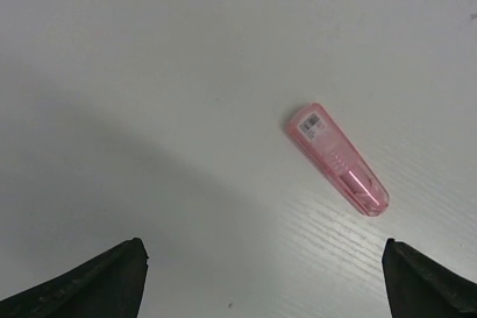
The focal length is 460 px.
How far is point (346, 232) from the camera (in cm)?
30.4
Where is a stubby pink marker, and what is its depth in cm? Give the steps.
Pixel: (317, 134)
Edge pixels: (298, 111), (380, 214)
Span in pixels = √((380 - 298)² + (214 - 111)²) = 132 px
Real span ≈ 8.5 cm
Distance = focal length × real span / span in pixels = 460 × 8.5 / 132 = 29.6 cm
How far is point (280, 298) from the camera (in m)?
0.298
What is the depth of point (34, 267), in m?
0.282
